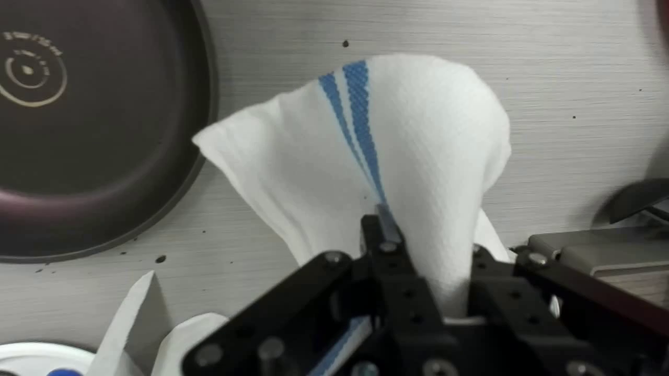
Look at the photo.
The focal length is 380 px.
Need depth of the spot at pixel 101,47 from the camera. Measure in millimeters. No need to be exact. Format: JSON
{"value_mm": 320}
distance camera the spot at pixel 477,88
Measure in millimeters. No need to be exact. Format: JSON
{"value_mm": 134}
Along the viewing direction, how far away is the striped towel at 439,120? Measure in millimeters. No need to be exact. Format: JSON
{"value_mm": 128}
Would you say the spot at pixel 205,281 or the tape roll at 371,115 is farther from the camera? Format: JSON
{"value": null}
